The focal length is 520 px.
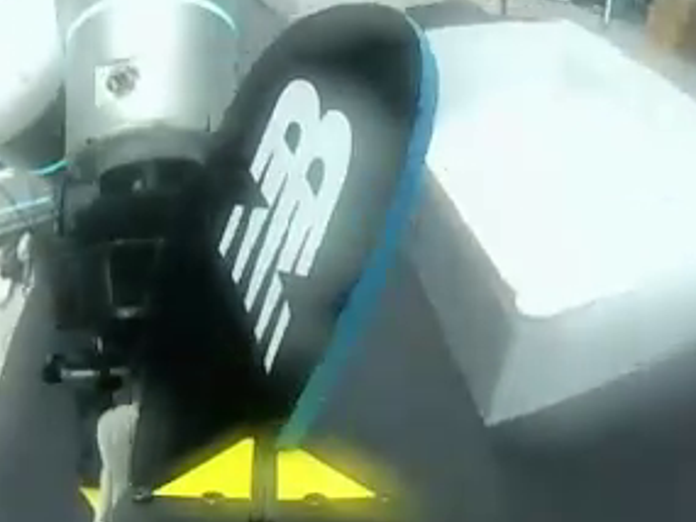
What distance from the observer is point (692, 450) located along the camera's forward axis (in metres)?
0.267

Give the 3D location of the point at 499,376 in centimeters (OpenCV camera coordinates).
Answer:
(8.5, 6.3, 27.3)

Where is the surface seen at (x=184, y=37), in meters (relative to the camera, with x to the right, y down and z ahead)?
(-0.080, -0.113, 0.233)

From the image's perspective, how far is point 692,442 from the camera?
0.270 metres

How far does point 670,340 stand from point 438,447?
17.8cm

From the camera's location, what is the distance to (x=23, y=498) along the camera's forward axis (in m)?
0.273

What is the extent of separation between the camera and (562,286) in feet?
0.801

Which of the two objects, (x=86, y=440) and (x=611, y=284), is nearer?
(x=611, y=284)

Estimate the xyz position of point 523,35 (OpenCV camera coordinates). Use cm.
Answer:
(21.0, -25.5, 53.1)

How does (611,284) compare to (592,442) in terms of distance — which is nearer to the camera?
(611,284)

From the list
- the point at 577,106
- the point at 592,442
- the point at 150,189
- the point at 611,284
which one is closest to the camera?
the point at 150,189

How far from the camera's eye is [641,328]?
0.278m

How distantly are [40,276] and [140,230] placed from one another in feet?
0.976

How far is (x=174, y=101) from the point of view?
22.5cm

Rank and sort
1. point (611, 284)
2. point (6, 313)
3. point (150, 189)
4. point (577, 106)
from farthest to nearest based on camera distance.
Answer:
point (6, 313) > point (577, 106) > point (611, 284) > point (150, 189)

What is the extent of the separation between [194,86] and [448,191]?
0.523 feet

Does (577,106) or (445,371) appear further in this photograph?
(577,106)

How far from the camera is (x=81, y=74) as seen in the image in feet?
0.734

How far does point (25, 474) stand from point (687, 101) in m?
0.622

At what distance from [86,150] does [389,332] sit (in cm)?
23.4

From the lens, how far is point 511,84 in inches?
22.19

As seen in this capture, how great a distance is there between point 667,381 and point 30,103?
452mm

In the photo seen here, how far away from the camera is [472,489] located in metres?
0.274
